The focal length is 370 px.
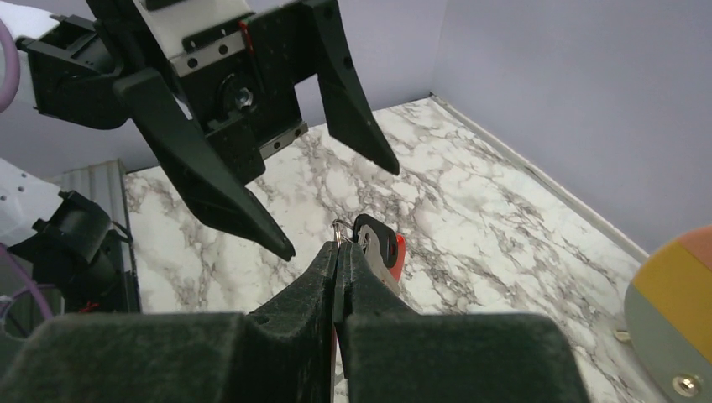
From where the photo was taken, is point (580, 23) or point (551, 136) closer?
point (580, 23)

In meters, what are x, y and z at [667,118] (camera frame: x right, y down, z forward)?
(0.440, -0.122, 0.513)

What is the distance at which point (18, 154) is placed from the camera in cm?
60.8

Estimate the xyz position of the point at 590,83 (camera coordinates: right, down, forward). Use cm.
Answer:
(38.1, -19.8, 59.1)

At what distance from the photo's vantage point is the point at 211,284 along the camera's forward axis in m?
0.515

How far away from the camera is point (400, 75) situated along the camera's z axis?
2.933 ft

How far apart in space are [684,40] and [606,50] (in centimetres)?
9.9

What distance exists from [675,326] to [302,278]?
0.479 m

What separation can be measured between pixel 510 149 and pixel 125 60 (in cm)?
72.0

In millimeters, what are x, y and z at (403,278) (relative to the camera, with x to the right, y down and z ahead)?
(66, 110, 538)

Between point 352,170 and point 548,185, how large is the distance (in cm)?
38.4

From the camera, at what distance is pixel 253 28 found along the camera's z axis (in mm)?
212

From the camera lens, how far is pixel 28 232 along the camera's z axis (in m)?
0.374

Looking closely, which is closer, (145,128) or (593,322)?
(145,128)

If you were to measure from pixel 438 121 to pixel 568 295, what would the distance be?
0.470 meters

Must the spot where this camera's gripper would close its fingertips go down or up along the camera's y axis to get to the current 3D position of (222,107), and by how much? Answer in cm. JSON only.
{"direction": "up", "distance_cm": 7.9}

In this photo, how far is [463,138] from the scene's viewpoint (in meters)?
0.800

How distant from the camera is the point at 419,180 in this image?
2.272 feet

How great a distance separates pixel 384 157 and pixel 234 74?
0.110 meters

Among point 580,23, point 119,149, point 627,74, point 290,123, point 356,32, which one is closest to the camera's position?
point 290,123

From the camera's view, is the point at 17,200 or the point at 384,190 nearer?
the point at 17,200

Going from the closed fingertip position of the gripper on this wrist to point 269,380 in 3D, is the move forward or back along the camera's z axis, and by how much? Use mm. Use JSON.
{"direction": "back", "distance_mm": 108}

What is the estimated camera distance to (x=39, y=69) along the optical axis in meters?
0.254

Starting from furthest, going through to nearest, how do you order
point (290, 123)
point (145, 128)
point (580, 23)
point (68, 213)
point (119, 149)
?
point (119, 149), point (580, 23), point (68, 213), point (290, 123), point (145, 128)

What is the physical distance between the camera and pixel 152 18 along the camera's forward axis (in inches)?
7.55

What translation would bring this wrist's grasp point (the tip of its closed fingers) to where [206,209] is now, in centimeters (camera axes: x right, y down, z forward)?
(-8.8, -1.5, 7.9)

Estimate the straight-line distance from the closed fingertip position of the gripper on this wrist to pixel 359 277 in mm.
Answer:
48
